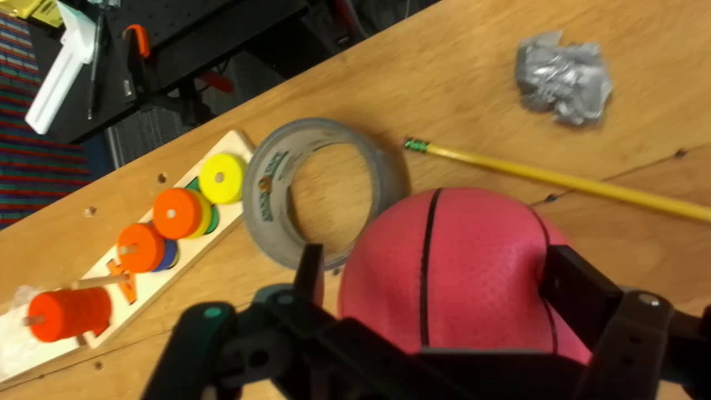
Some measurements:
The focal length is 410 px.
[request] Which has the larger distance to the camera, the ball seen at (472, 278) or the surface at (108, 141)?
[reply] The surface at (108, 141)
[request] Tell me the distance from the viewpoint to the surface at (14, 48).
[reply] 124.8cm
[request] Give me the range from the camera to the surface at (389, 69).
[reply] 27.2cm
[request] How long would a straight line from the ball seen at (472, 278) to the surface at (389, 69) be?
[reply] 17.0cm
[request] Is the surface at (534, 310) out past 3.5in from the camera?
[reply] Yes
